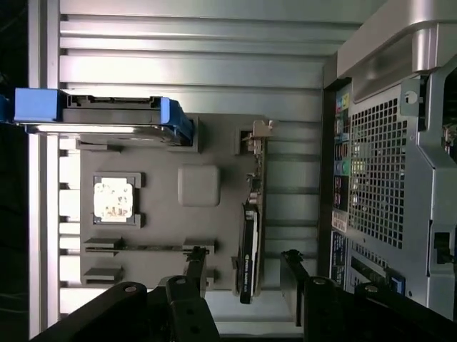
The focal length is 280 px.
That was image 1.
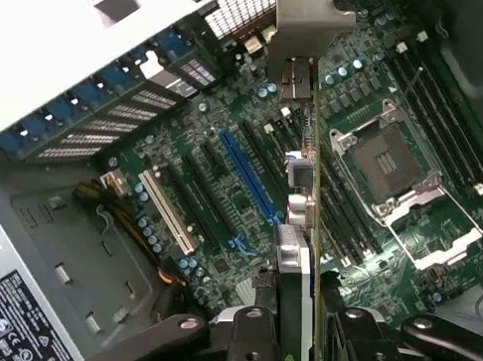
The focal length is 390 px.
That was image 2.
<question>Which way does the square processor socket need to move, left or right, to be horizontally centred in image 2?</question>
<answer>Left</answer>
